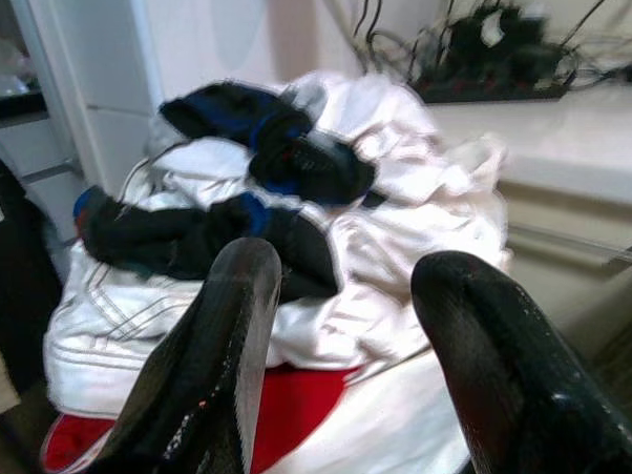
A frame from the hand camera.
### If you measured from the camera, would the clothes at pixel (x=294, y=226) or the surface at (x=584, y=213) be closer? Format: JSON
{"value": "clothes at pixel (x=294, y=226)"}

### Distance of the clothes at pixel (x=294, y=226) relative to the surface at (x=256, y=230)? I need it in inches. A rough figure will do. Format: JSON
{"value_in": 1}

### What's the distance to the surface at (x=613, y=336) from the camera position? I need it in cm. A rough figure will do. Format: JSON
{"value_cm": 47}

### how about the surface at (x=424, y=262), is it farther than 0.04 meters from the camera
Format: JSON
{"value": true}

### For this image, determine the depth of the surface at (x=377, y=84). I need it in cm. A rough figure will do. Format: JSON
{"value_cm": 35}

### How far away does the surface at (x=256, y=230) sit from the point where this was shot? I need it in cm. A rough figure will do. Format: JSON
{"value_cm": 23}

